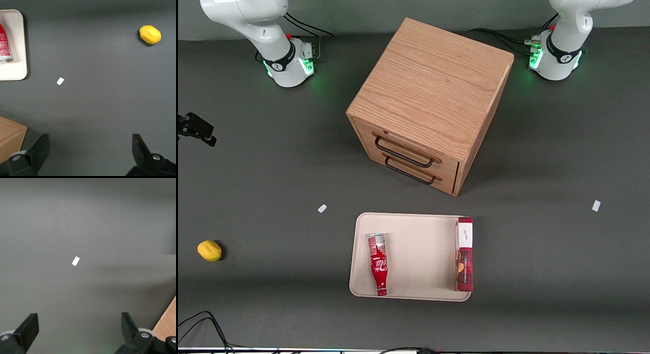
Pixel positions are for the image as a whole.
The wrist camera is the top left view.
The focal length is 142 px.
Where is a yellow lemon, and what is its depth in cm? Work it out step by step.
Position in the image: (150, 34)
Edges: (140, 27), (159, 41)
Apparent size = √((159 - 140)² + (41 - 27)²) = 24 px
Physical size ≈ 8.2 cm
Distance = focal length · physical size / apparent size = 142 · 8.2 / 24 = 48.5 cm
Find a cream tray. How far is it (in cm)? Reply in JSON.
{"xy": [14, 67], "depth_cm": 56.2}
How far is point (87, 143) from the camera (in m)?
0.581
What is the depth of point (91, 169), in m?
0.590
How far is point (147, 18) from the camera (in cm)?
53.0
